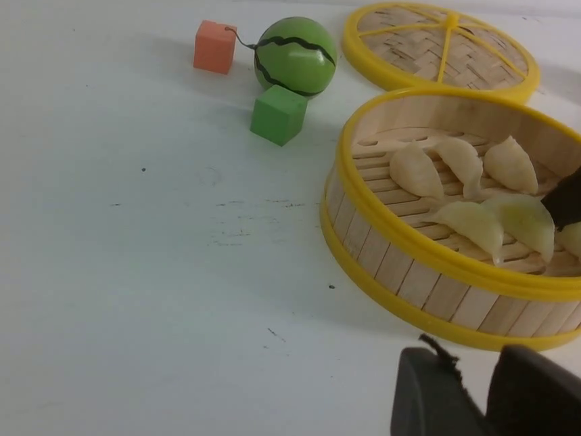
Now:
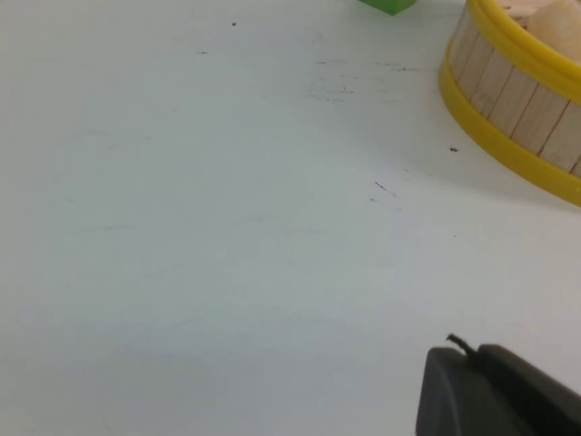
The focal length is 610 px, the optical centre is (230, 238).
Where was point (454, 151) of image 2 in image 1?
[332, 288]
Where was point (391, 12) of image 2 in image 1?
[280, 143]
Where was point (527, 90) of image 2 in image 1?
[382, 246]
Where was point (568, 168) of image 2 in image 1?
[419, 306]
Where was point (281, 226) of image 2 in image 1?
[189, 384]
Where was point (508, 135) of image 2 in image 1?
[373, 277]
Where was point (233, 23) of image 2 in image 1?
[143, 166]
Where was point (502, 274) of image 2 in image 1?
[368, 411]
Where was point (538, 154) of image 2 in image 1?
[396, 294]
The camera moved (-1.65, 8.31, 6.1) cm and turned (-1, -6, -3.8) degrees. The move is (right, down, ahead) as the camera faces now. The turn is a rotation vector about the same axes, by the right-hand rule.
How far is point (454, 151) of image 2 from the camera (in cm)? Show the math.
In image 1: (332, 288)
Lens distortion: small
Corrected for the turn = (332, 288) rotated by (1, 6, 3.8) degrees = (396, 287)
Disparity in y = 287 - 151 = 136 px
Pixels from centre = 287 - 238 = 49 px
Depth = (focal length · move down - pixels from centre · move ahead) / disparity = (610 · 8.31 - 49 · 6.1) / 136 = (5069.1 - 298.9) / 136 = 4770.2 / 136 = 35.1 cm
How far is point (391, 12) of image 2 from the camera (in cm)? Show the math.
In image 1: (280, 143)
Lens distortion: small
Corrected for the turn = (280, 143) rotated by (1, 6, 3.8) degrees = (352, 136)
Disparity in y = 136 - 12 = 124 px
Pixels from centre = 136 - 238 = -102 px
Depth = (focal length · move down - pixels from centre · move ahead) / disparity = (610 · 8.31 - (-102) · 6.1) / 124 = (5069.1 - (-622.2)) / 124 = 5691.3 / 124 = 45.9 cm
